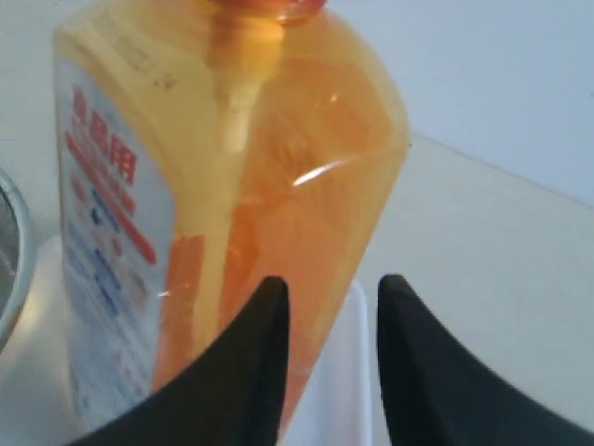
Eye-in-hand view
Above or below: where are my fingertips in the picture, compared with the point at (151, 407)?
In the picture, the fingertips are above the point at (151, 407).

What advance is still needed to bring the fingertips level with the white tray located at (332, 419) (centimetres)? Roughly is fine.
The axial distance from the jaws to the white tray located at (332, 419) is 11 cm.

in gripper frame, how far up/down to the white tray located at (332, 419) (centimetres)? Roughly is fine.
The TCP, moving up or down in the gripper's frame to center on the white tray located at (332, 419), needs to go 15 cm down.

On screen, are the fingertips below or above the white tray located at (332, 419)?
In the frame, the fingertips are above the white tray located at (332, 419).

